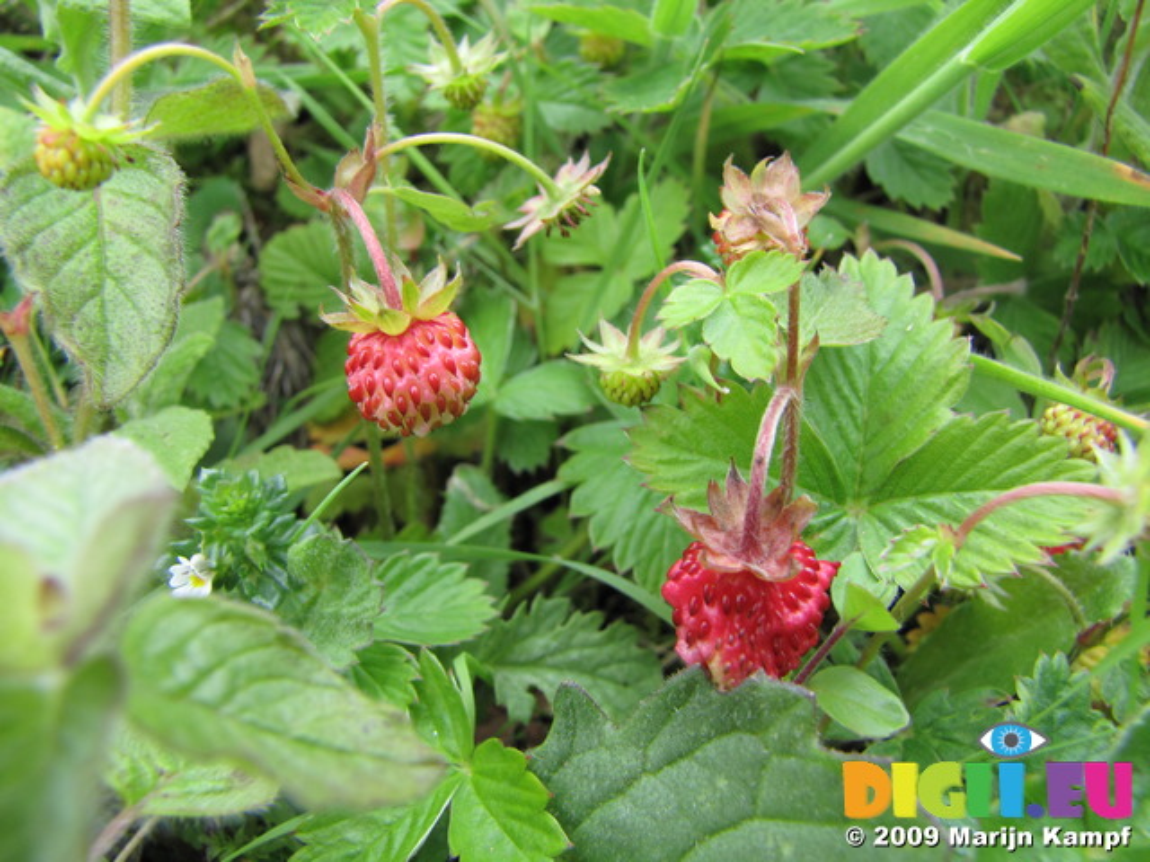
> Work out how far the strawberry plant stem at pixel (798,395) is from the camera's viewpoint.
13.5 centimeters
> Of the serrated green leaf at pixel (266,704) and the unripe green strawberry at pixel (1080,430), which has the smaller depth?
the serrated green leaf
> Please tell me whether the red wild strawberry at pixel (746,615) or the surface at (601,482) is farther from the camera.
the surface at (601,482)
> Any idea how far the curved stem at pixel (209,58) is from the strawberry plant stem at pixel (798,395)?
6.1 centimeters
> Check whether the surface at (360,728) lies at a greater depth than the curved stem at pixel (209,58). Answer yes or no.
no
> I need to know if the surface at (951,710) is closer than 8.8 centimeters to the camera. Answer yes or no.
no
